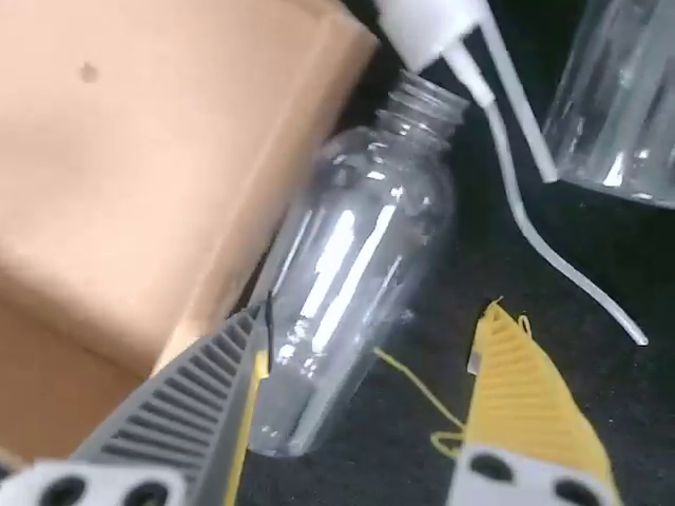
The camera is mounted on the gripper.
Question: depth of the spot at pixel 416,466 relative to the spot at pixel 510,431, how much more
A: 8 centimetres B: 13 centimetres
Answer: B

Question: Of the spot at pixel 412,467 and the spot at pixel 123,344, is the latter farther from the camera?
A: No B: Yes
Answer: B

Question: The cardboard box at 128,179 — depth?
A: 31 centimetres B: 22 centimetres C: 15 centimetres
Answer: B

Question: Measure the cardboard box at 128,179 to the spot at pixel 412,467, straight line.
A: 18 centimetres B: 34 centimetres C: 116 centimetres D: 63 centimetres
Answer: A

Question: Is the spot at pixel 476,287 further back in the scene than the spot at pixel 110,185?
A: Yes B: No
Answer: B

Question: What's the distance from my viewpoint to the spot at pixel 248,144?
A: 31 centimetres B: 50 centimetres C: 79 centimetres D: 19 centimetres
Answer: D

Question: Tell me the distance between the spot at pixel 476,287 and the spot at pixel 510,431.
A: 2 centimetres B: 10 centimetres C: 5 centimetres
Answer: B

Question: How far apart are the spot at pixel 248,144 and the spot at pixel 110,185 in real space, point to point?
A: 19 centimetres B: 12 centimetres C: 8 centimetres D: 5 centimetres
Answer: C

